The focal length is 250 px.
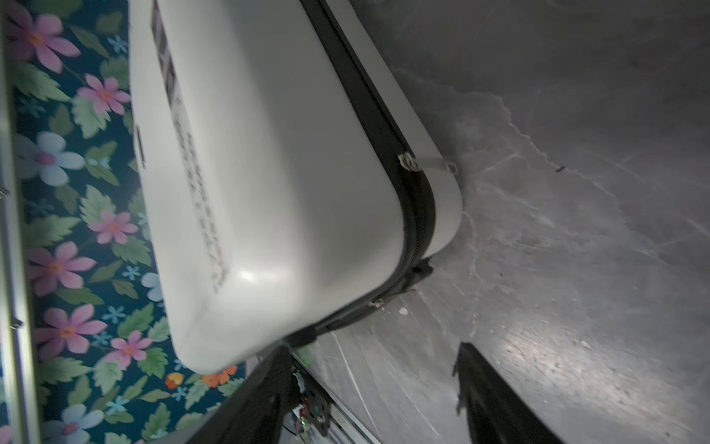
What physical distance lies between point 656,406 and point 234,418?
0.259m

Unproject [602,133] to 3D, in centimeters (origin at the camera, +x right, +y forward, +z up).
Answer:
(16.7, 17.8, 5.5)

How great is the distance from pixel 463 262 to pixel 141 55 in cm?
33.8

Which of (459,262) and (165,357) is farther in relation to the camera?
(165,357)

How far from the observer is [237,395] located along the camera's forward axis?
0.221ft

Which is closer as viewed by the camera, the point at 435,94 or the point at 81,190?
the point at 435,94

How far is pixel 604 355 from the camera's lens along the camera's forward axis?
0.600 ft

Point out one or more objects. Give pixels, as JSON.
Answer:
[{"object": "shell", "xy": [269, 172]}]

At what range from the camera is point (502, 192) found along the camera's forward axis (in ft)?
0.744

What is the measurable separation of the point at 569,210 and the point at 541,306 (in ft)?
0.256

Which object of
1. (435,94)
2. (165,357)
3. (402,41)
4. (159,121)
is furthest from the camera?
(165,357)

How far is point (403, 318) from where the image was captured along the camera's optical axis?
12.40 inches

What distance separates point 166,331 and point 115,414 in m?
0.180

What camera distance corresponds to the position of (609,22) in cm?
17.3

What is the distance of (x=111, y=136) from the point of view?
50.9cm

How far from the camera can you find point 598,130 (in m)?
0.179

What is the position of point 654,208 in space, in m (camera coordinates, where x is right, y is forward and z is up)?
(0.186, 0.162, 0.004)

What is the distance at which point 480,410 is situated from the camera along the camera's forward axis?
0.239ft
